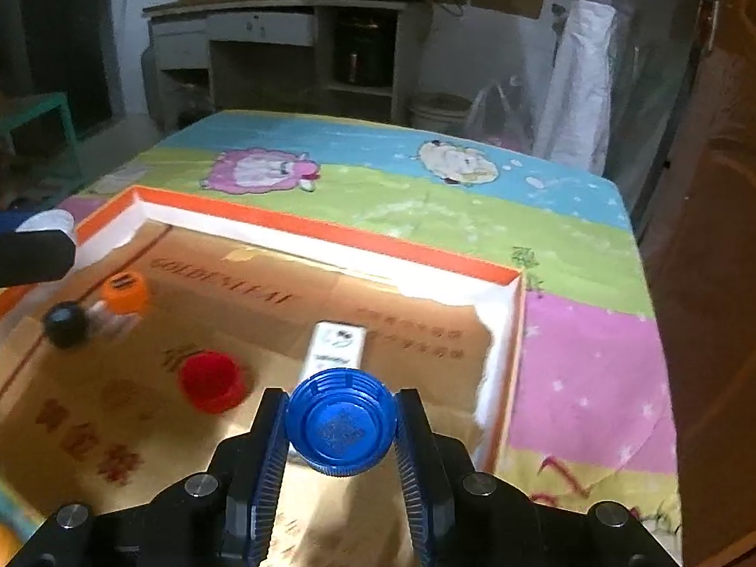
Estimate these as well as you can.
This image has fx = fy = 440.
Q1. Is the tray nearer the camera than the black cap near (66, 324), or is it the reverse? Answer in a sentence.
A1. In this photo, of the tray and the black cap near (66, 324), the one closer to the camera is the black cap.

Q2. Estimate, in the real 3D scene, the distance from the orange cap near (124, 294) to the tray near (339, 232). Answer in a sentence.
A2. distance from the orange cap near (124, 294) to the tray is roughly 6 inches

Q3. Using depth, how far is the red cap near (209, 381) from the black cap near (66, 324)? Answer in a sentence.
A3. Between the red cap near (209, 381) and the black cap near (66, 324), the distance is 4 inches.

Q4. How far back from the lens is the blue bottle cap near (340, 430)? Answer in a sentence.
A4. The estimated depth of the blue bottle cap near (340, 430) from the camera is 4 inches.

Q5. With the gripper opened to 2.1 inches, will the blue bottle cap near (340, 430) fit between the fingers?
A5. yep

